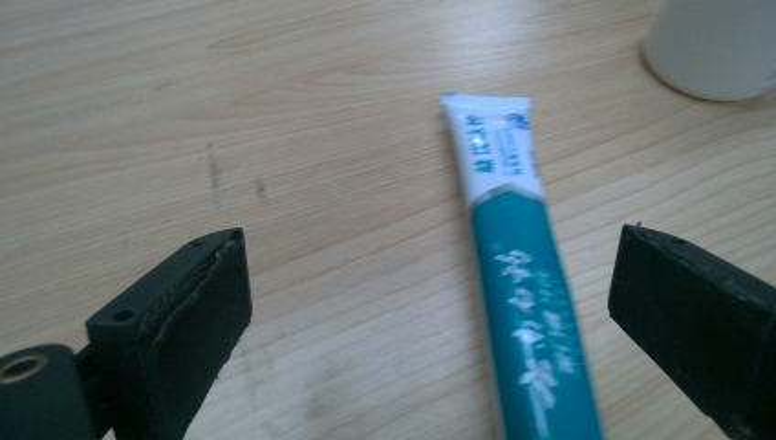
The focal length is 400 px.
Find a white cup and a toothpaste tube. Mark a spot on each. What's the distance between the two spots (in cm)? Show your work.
White cup: pixel (709, 43), depth ≈ 19.0 cm
Toothpaste tube: pixel (537, 356), depth ≈ 12.7 cm
Offset across the image ≈ 16.8 cm
Depth offset = 19.0 - 12.7 = 6.3 cm
Distance = sqrt(offset across the image^2 + depth offset^2) = sqrt(16.8^2 + 6.3^2) = 17.9 cm
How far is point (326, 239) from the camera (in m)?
0.18
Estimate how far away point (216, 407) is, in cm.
14.3
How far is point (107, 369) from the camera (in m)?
0.06
